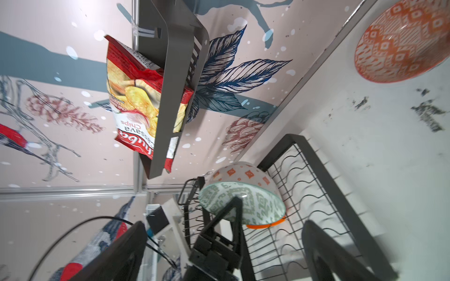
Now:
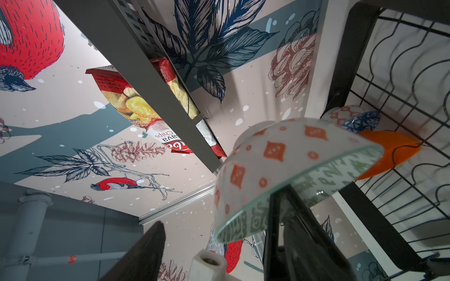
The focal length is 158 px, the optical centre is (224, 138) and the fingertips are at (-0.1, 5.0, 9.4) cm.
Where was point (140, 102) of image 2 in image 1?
[140, 94]
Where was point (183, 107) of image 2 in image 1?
[175, 122]
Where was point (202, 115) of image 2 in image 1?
[180, 133]
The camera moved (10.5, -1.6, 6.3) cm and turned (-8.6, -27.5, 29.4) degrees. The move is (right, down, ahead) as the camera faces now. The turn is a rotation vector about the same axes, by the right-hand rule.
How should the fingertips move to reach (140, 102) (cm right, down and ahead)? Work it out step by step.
Same point in image 1: (140, 94)
Lens distortion: small
Corrected for the turn = (140, 94) rotated by (8.6, 27.5, -29.4) degrees = (204, 101)
Parallax in x = 204 - 140 = 64 px
Pixels from centre = 204 - 224 = -20 px
Depth = (focal length · move right - pixels from centre · move ahead) / parallax = (158 · 10.5 - (-20) · 6.3) / 64 = (1659 - (-126)) / 64 = 1785 / 64 = 27.9 cm
Right of the camera ≈ -14.8 cm
Down from the camera ≈ -5.9 cm
From the fingertips = (right, down, depth) - fingertips = (-14.8, -5.9, 27.9) - (-0.1, 5.0, 9.4) = (-14.7, -10.9, 18.5) cm
Would closing now pinch that exact spot? no
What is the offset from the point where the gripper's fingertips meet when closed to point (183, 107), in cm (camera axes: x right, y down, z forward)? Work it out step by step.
Same point in image 1: (175, 122)
Lens distortion: small
Corrected for the turn = (175, 122) rotated by (8.6, 27.5, -29.4) degrees = (242, 106)
Parallax in x = 242 - 183 = 59 px
Pixels from centre = 242 - 224 = 18 px
Depth = (focal length · move right - pixels from centre · move ahead) / parallax = (158 · 10.5 - 18 · 6.3) / 59 = (1659 - 113.4) / 59 = 1545.6 / 59 = 26.2 cm
Right of the camera ≈ -6.7 cm
Down from the camera ≈ -4.9 cm
From the fingertips = (right, down, depth) - fingertips = (-6.7, -4.9, 26.2) - (-0.1, 5.0, 9.4) = (-6.6, -9.9, 16.8) cm
Would closing now pinch that exact spot? no
